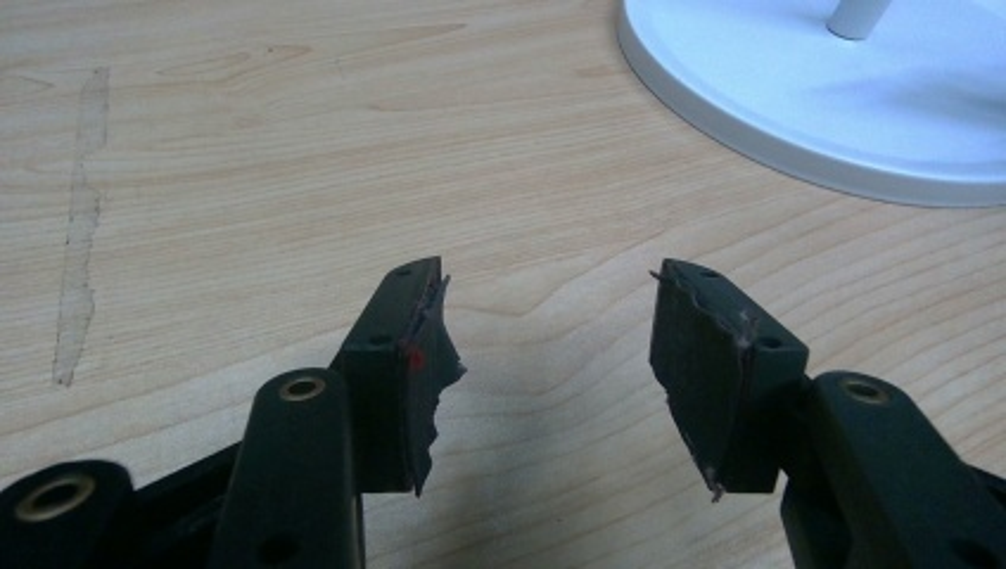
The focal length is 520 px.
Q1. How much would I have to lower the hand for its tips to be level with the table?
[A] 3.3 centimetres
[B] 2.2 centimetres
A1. [A] 3.3 centimetres

